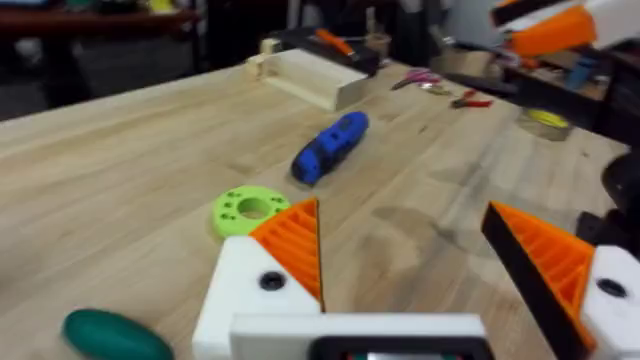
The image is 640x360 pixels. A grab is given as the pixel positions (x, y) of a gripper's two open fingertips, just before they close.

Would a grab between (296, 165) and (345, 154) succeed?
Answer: No

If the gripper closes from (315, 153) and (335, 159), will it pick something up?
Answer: No

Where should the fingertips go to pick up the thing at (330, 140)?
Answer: [[303, 142], [356, 163]]

